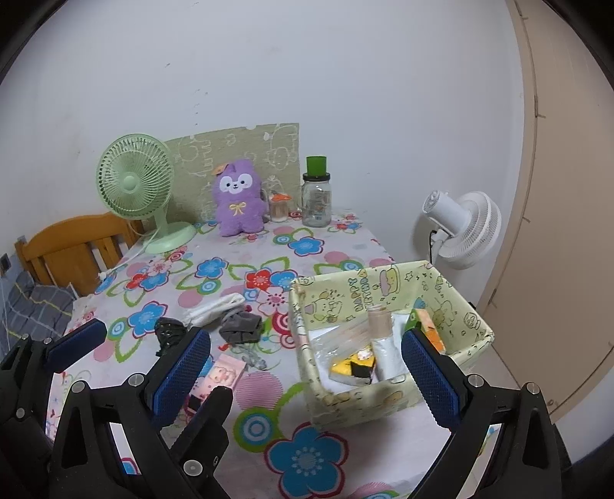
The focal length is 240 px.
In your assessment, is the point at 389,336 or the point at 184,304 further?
the point at 184,304

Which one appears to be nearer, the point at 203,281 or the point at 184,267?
the point at 203,281

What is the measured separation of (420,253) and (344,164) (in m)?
0.508

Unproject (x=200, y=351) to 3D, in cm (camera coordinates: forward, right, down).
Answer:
(9.5, -4.8, 4.0)

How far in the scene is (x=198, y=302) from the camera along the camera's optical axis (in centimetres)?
38.6

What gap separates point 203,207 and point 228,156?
0.602 ft

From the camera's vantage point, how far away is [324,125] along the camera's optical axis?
2.018 feet

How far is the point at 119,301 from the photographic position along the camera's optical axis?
0.377 metres

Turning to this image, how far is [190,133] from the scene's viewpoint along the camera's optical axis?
1.844 ft

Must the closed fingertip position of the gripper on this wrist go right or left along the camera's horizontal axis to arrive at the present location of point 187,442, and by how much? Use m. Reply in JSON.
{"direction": "left", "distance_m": 0.045}

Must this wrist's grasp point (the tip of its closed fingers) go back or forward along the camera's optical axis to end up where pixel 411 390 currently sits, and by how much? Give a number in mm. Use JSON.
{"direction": "forward", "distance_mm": 32}

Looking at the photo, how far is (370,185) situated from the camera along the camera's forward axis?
735mm

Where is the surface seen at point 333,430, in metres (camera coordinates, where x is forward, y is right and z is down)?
(0.205, 0.030, 0.179)

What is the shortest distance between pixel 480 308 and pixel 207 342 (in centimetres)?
149.1

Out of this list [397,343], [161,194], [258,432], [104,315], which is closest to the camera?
[258,432]

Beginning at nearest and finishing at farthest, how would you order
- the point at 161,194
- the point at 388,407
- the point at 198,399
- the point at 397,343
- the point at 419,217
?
the point at 388,407 < the point at 198,399 < the point at 397,343 < the point at 161,194 < the point at 419,217

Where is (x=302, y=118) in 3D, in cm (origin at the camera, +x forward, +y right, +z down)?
(59.5, -0.6, -42.1)

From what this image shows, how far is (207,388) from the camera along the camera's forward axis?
23.9 cm

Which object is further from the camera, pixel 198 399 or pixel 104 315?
pixel 104 315

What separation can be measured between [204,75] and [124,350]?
27.79 inches

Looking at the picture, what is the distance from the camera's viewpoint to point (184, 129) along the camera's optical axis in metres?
0.552

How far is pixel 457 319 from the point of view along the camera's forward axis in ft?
0.758

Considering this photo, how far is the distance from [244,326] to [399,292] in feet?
0.703

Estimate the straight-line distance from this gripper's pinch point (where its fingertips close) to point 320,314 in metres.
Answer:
0.174

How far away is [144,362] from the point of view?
269mm

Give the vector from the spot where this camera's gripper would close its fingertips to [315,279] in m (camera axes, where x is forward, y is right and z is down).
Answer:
(0.144, 0.011, -0.018)

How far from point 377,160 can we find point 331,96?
0.255m
